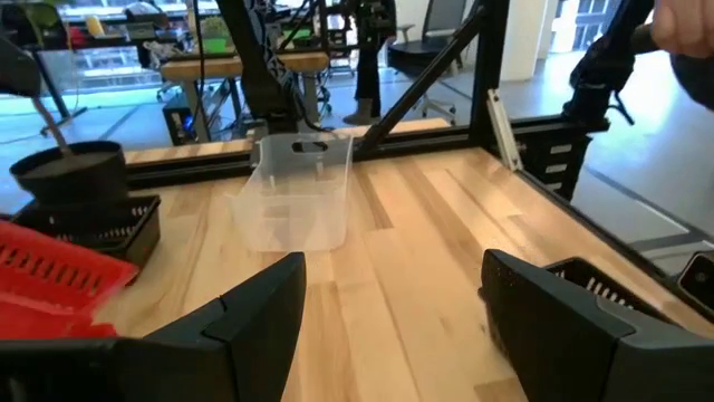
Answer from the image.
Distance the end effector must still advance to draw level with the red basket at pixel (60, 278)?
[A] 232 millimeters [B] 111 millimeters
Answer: [B]
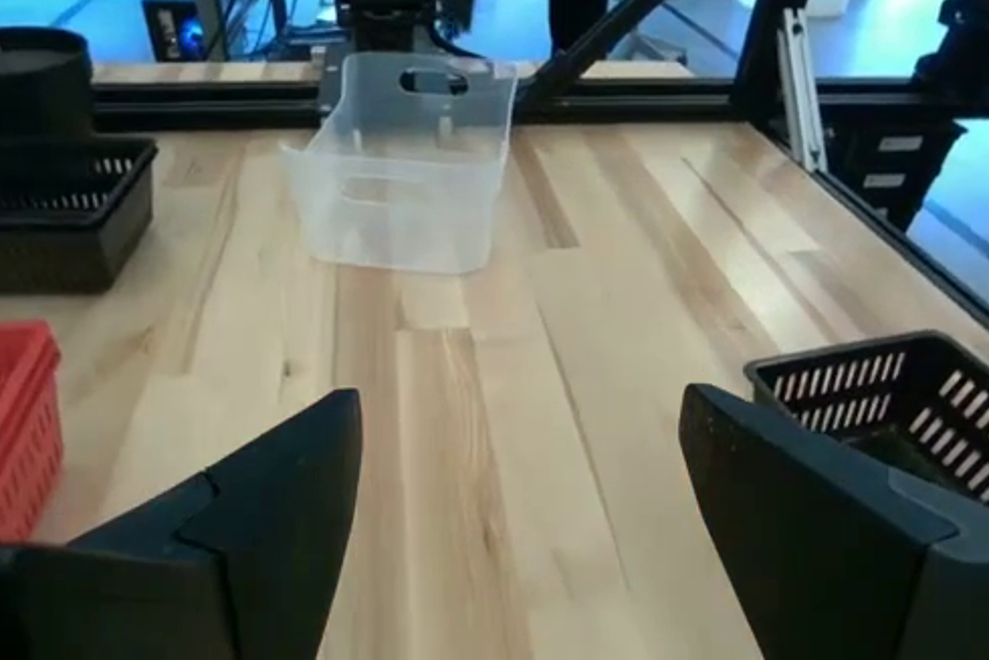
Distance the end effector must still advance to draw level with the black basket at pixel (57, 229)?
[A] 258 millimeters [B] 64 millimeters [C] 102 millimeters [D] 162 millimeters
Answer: [A]
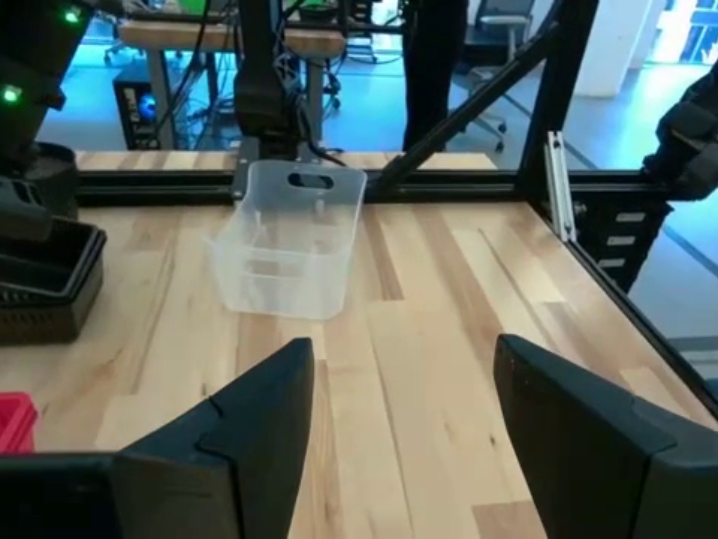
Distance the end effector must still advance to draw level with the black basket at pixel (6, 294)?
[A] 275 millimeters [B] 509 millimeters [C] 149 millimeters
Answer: [A]
